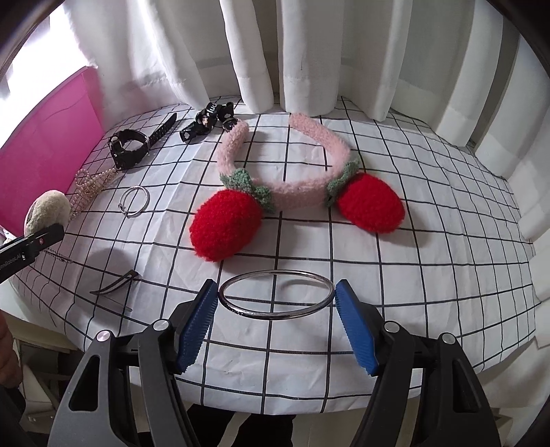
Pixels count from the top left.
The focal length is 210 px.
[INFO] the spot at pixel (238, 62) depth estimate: 8.6 inches.
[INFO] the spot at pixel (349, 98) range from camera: 12.4 inches.
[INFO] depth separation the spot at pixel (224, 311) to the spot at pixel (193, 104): 5.6 inches.
